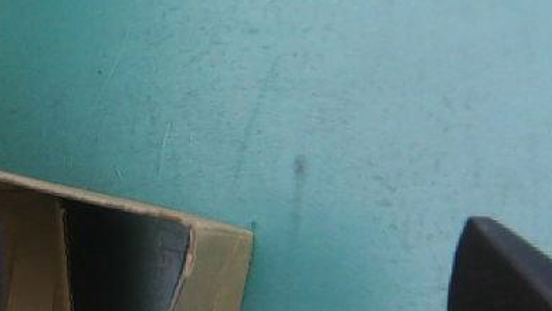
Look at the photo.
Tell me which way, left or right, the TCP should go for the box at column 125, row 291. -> left
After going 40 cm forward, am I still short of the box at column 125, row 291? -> no
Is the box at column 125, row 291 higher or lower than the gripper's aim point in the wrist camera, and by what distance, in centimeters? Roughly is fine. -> 15 cm down
